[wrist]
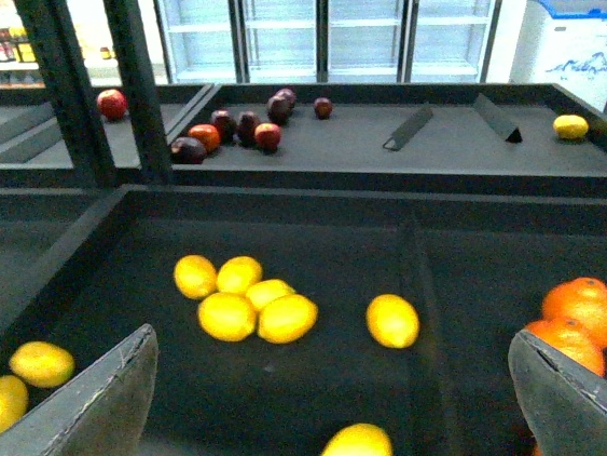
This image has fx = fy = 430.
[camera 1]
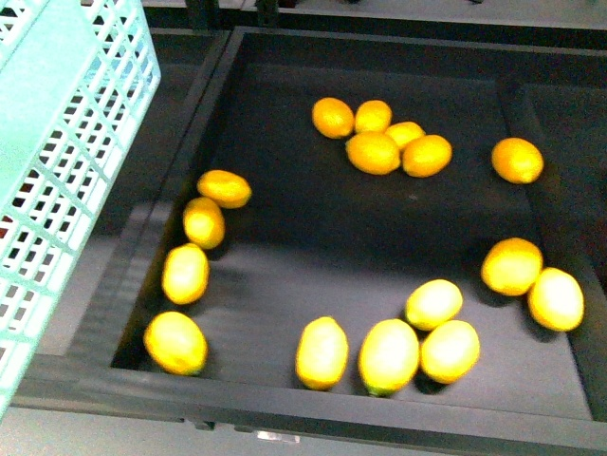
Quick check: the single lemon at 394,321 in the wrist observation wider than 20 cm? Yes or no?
no

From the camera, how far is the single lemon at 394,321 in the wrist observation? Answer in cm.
about 59.0 cm

